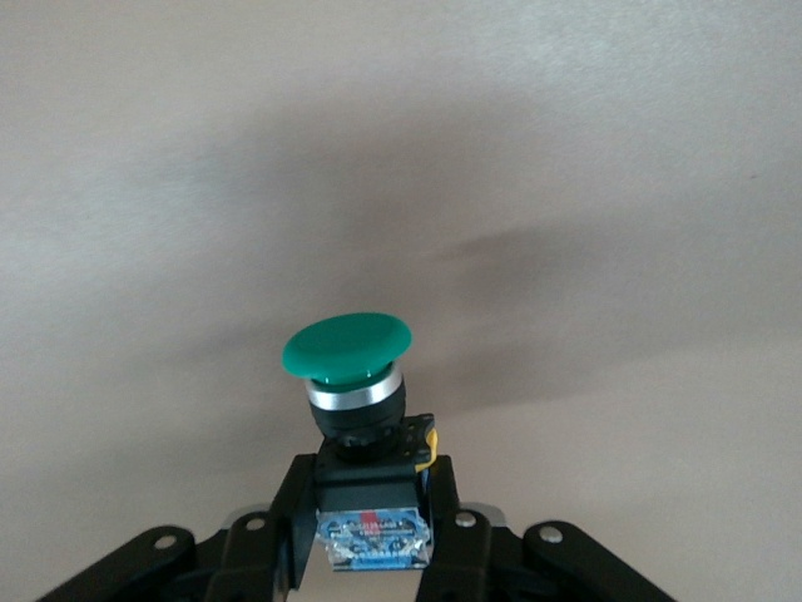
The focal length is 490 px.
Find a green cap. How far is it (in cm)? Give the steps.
Location: (343, 350)
Edge pixels: (285, 349), (406, 349)
Span in pixels = 406 - 285 = 121 px
Actual span ≈ 3.7 cm
Depth = focal length × actual span / span in pixels = 490 × 3.7 / 121 = 15.0 cm
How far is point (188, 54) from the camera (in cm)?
17.6
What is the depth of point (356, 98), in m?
0.175
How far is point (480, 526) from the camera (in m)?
0.114
